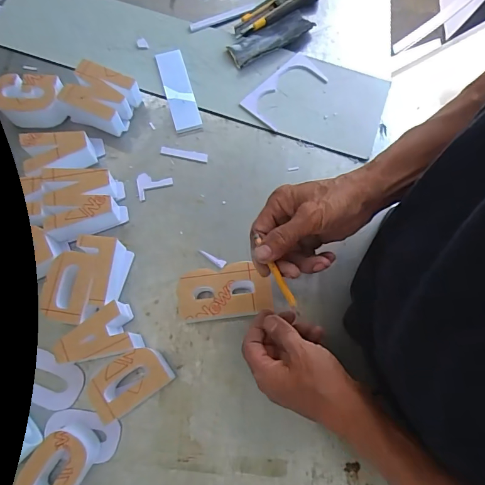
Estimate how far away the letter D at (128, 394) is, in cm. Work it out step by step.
Edge pixels: (92, 406), (162, 355)
Physical span ≈ 9.8 cm
Span in pixels = √((162 − 92)² + (406 − 355)²) = 87 px
Focal length ≈ 400 px
Distance from the camera = focal length × physical span / span in pixels = 400 × 9.8 / 87 = 45.1 cm
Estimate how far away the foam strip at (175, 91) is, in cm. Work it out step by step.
Edge pixels: (167, 51), (190, 130)
Physical span ≈ 12.0 cm
Span in pixels = √((190 − 167)² + (130 − 51)²) = 82 px
Distance from the camera = focal length × physical span / span in pixels = 400 × 12.0 / 82 = 58.5 cm
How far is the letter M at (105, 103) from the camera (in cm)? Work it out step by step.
Edge pixels: (62, 87), (132, 117)
Physical span ≈ 10.6 cm
Span in pixels = √((132 − 62)² + (117 − 87)²) = 76 px
Distance from the camera = focal length × physical span / span in pixels = 400 × 10.6 / 76 = 55.8 cm
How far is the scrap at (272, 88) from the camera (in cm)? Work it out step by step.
Edge pixels: (255, 118), (312, 62)
Physical span ≈ 11.8 cm
Span in pixels = √((312 − 255)² + (118 − 62)²) = 80 px
Distance from the camera = focal length × physical span / span in pixels = 400 × 11.8 / 80 = 59.0 cm
